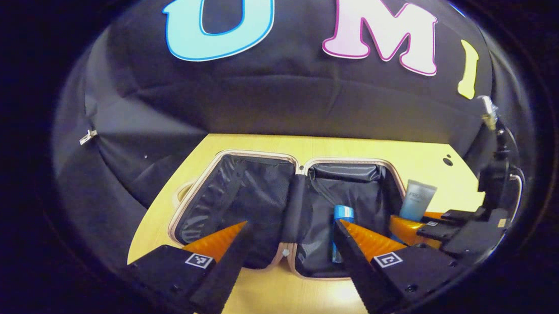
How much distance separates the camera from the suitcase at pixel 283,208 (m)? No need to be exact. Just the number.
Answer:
0.31
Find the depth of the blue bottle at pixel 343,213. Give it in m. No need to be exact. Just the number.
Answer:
0.30
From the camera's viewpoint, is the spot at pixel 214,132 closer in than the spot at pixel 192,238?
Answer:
Nope.
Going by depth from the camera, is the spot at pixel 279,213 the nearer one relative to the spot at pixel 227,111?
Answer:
Yep.
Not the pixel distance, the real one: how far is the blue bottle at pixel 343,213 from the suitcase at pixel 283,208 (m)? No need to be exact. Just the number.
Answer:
0.12
